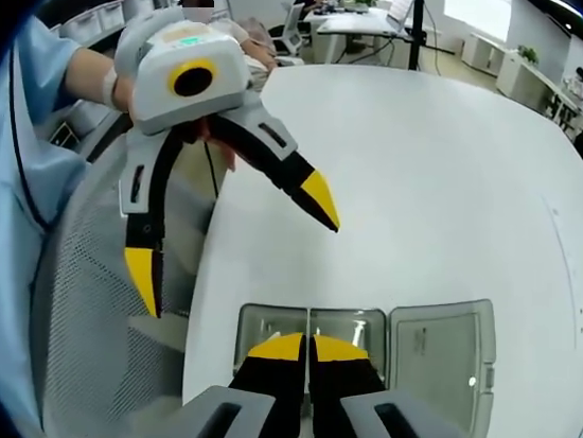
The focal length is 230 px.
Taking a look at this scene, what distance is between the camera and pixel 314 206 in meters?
0.168

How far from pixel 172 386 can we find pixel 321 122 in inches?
17.78

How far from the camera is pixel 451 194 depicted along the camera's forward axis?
9.54 inches

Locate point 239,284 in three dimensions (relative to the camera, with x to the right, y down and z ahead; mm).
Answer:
(-56, 68, 225)

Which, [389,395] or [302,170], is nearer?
[389,395]

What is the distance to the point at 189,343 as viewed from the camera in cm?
19.7

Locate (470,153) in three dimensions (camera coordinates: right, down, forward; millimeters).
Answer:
(298, -119, 279)

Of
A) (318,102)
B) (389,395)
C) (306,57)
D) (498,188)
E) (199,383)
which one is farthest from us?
(306,57)

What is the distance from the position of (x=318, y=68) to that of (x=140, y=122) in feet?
1.806

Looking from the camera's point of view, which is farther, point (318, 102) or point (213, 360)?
point (318, 102)

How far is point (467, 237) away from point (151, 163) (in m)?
0.321

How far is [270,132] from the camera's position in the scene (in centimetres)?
16.2

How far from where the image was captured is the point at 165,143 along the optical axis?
13.3cm

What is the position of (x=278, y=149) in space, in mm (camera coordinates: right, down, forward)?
(-10, -51, 159)

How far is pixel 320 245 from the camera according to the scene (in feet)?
0.771

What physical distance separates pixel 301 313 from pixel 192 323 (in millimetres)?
130

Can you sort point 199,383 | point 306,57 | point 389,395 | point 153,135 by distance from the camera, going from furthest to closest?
point 306,57 → point 199,383 → point 153,135 → point 389,395

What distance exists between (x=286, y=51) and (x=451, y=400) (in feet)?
7.724

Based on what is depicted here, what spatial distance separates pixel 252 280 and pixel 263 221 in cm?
7.2

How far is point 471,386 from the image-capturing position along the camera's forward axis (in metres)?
0.106

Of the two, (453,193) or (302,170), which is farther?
(453,193)

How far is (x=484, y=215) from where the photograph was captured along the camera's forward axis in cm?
21.7

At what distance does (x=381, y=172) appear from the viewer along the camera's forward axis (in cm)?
27.7
